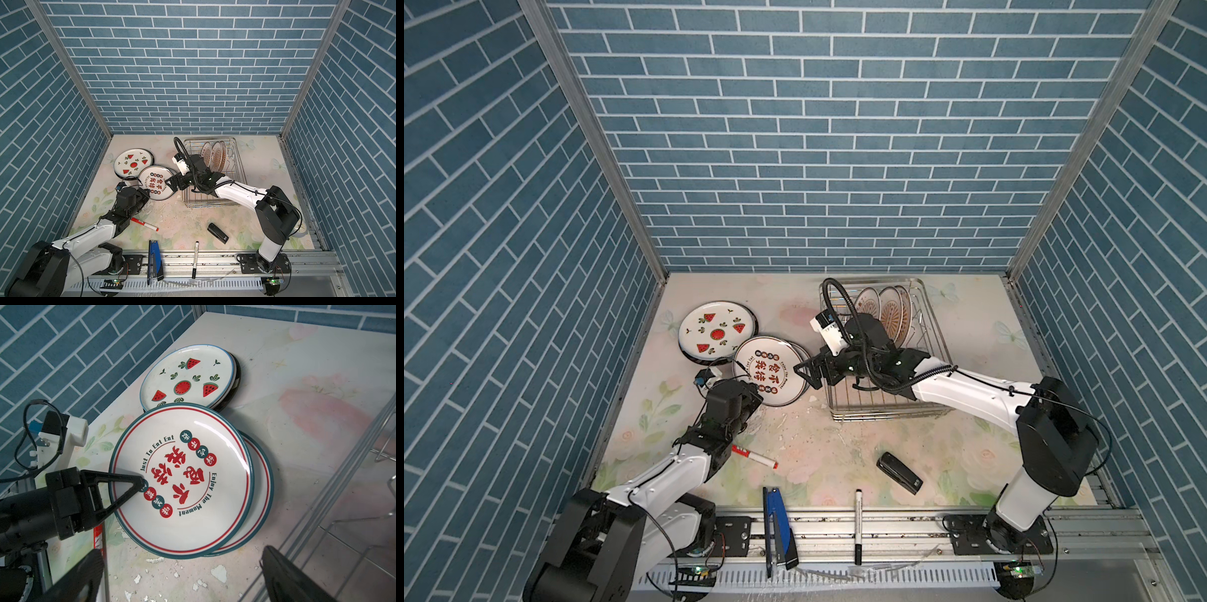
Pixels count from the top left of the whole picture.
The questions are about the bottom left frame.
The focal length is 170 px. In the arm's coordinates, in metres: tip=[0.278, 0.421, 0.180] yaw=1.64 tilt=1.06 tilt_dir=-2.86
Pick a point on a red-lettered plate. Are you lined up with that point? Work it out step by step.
Red-lettered plate: at (182, 480)
Where the gripper would land if lowered vertically: (221, 564)
Gap right in the image ≈ -0.032 m
Gap up in the image ≈ 0.094 m
Image right, in the arm's axes = (cos(yaw), sin(yaw)) = (cos(1.64), sin(1.64)) = (-0.069, 0.998)
Image up, in the arm's axes = (-sin(yaw), cos(yaw)) = (-0.998, -0.069)
Move = gap right × image right + gap up × image up = -0.032 × (-0.069, 0.998) + 0.094 × (-0.998, -0.069) = (-0.092, -0.038) m
Goal = tip + move = (0.278, 0.421) + (-0.092, -0.038) = (0.186, 0.383) m
Distance to move = √((-0.092)² + (-0.038)²) = 0.100 m
Lined up (within 0.02 m)? 0.100 ≥ 0.02, so no
